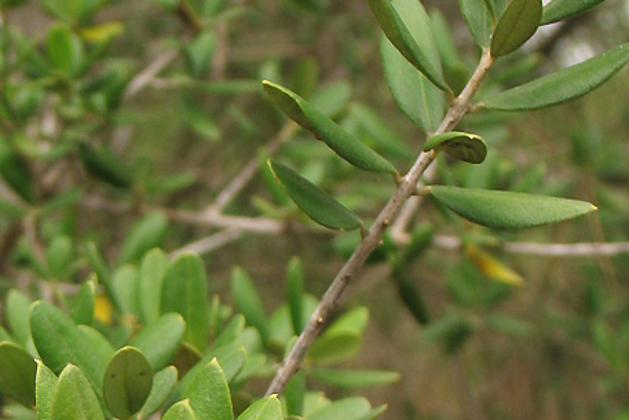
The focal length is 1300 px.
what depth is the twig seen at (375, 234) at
15.7 cm
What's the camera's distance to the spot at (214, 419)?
14.2 cm
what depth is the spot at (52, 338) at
16.6 cm
